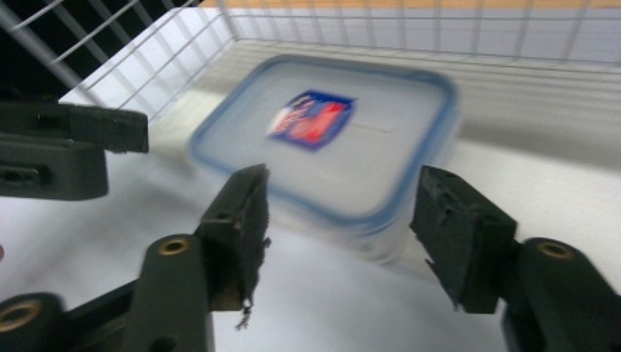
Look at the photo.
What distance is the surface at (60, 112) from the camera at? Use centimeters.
approximately 17.0cm
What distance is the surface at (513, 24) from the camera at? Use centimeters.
approximately 23.5cm
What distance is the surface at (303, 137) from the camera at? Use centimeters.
approximately 15.4cm
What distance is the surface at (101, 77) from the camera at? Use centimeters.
approximately 43.0cm
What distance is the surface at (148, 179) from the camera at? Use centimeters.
approximately 26.9cm
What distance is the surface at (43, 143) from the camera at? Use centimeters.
approximately 11.9cm
